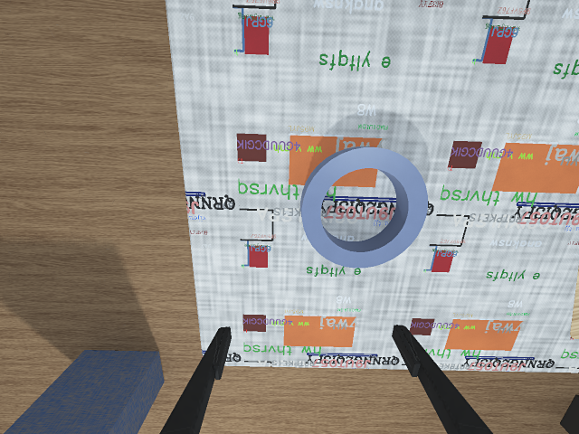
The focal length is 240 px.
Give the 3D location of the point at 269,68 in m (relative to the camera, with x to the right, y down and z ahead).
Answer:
(-0.017, -0.121, 0.193)

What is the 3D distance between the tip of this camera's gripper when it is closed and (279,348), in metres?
0.207

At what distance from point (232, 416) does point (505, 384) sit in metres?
1.336

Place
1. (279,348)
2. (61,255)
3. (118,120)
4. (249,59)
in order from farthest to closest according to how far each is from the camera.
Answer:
1. (61,255)
2. (118,120)
3. (279,348)
4. (249,59)

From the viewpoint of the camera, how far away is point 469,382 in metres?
1.125

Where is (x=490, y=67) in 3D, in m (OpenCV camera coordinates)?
(0.164, -0.122, 0.193)

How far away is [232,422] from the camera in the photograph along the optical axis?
3.945 ft

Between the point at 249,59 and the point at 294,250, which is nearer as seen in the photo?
the point at 249,59

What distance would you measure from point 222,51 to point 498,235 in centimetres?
30.8

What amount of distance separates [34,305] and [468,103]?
1507mm

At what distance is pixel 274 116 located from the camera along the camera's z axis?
20.4 cm

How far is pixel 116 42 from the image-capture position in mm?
700

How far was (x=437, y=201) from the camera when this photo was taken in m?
0.227

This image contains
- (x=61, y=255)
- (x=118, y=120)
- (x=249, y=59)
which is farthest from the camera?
(x=61, y=255)

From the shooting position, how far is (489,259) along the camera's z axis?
0.810ft

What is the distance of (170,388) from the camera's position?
1127mm

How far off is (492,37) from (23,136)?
3.928 ft

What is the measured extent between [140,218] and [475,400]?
5.694 feet

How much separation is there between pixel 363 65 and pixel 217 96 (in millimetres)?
122

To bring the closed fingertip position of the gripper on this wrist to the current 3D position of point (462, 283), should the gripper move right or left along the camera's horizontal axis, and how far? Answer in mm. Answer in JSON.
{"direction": "right", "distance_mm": 177}

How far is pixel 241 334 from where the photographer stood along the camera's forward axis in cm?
27.5

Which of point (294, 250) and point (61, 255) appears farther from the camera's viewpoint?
point (61, 255)

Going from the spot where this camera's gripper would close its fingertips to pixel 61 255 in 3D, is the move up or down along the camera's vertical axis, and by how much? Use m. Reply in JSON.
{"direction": "down", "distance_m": 0.097}

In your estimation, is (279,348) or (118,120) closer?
(279,348)

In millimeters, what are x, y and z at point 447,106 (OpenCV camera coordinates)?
(135, -95, 202)

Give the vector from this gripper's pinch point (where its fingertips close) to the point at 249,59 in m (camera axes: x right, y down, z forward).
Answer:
(-0.042, -0.178, 0.085)

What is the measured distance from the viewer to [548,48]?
18.9 cm
